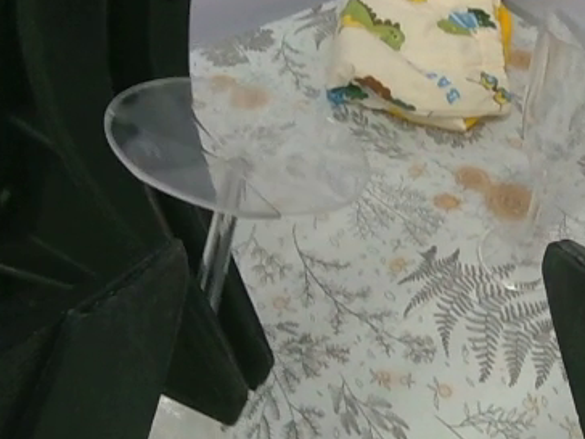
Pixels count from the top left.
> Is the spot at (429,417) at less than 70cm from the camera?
yep
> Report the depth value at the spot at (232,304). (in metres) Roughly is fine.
0.18m
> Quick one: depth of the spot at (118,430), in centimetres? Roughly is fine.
12cm
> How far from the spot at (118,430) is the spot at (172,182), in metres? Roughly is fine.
0.05m
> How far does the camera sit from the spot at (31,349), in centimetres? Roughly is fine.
9cm
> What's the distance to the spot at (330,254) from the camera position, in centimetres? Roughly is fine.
50cm
